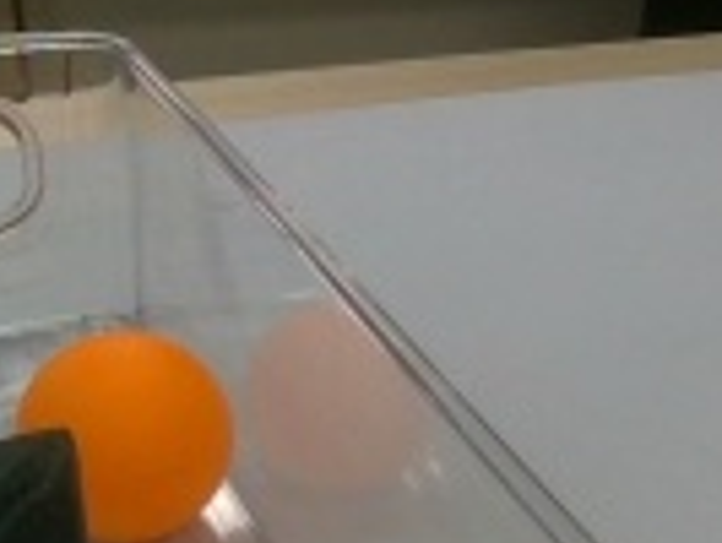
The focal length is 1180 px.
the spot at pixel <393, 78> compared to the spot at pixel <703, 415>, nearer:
the spot at pixel <703, 415>
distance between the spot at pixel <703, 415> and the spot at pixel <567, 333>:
1.9 inches
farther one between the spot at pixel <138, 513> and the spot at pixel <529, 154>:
the spot at pixel <529, 154>
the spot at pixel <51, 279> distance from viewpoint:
12.0 inches
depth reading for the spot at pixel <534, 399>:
11.4 inches
